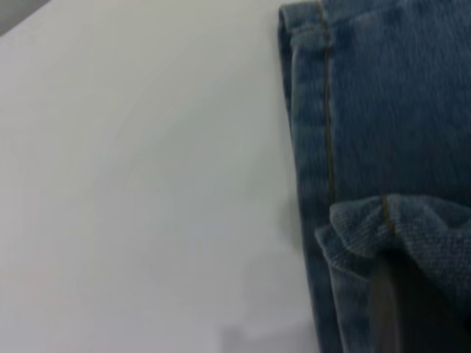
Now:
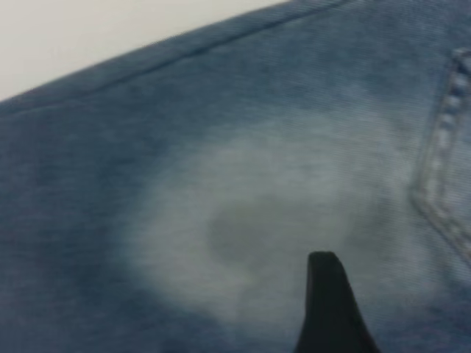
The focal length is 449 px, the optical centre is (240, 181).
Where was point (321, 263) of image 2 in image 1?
on the gripper
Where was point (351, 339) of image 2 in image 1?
on the gripper
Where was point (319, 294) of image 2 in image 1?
on the gripper
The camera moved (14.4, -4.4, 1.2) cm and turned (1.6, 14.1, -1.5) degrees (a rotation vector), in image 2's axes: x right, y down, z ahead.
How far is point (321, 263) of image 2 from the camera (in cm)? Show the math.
Match in image 1: it moves with the camera, so can't triangulate
Estimated depth: about 11.7 cm
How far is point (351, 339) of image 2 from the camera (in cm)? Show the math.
Match in image 1: it moves with the camera, so can't triangulate
Estimated depth: about 8.4 cm
